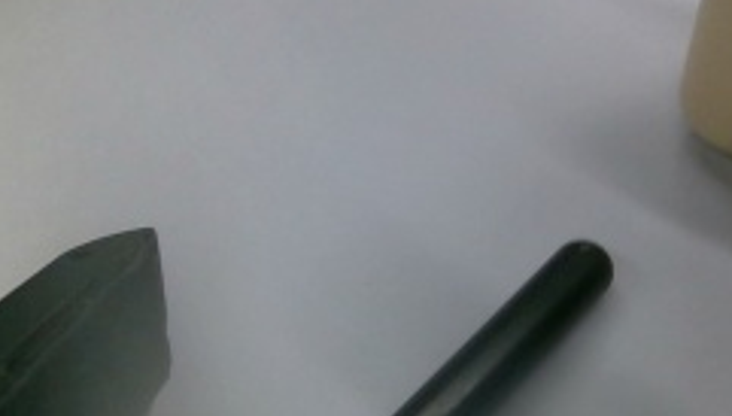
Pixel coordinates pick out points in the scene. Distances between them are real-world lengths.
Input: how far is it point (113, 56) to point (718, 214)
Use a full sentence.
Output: Going straight from point (113, 56) to point (718, 214) covers 0.232 meters.
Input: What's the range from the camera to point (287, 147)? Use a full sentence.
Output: The depth of point (287, 147) is 0.228 meters.
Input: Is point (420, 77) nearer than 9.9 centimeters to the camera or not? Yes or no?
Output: no
